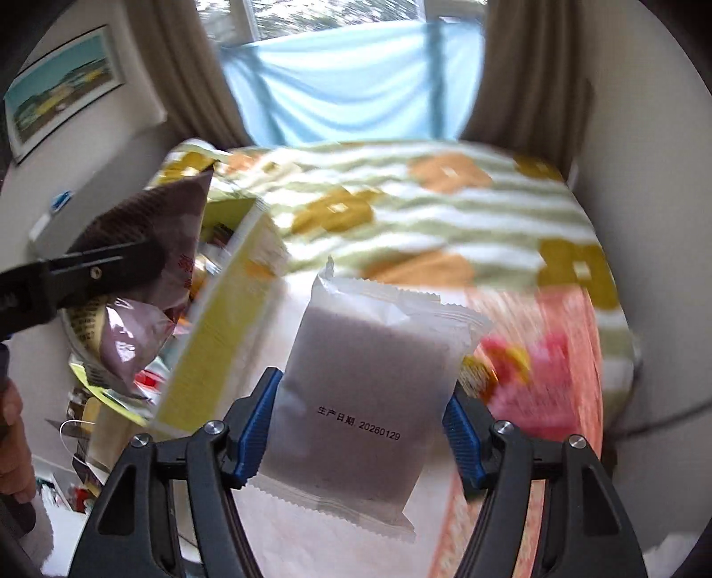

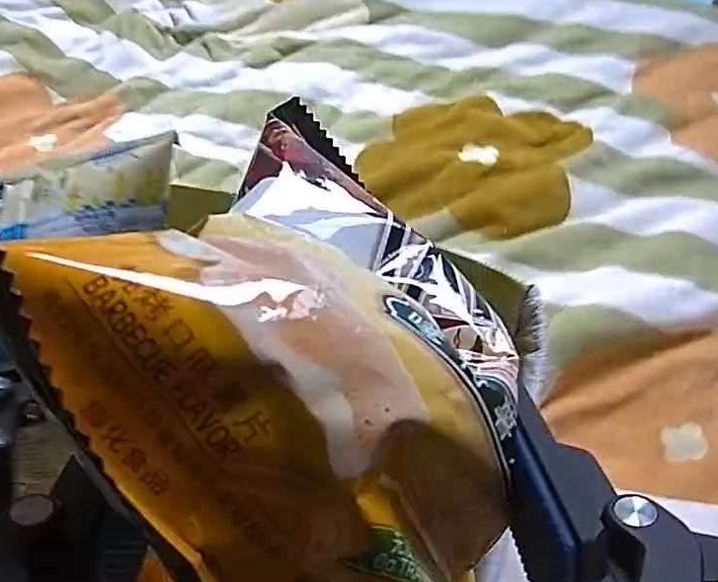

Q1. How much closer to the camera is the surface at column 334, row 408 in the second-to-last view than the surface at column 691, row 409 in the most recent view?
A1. 0.398 m

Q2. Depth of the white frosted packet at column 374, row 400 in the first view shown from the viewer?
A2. around 0.096 m

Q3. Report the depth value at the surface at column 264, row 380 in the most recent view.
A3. around 0.072 m

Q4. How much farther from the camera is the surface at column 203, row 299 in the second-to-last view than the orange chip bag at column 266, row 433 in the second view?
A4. 0.142 m

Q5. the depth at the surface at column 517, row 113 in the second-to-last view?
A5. around 0.799 m

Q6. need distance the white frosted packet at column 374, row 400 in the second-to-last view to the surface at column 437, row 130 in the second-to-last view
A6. around 1.424 m

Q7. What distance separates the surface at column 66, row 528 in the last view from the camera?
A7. around 0.079 m

